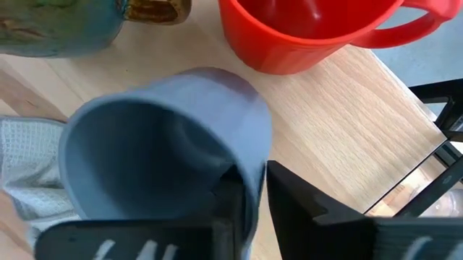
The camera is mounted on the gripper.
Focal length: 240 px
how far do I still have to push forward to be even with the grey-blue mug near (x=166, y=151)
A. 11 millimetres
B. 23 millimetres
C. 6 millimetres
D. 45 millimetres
D. 45 millimetres
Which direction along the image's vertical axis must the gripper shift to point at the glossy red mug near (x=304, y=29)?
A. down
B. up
B. up
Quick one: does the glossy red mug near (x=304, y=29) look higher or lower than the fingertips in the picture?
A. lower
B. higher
B. higher
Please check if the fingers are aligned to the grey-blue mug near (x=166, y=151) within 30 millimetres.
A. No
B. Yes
A. No
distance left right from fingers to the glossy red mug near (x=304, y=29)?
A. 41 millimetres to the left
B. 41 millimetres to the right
B. 41 millimetres to the right
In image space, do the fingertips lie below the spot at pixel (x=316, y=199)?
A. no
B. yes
A. no
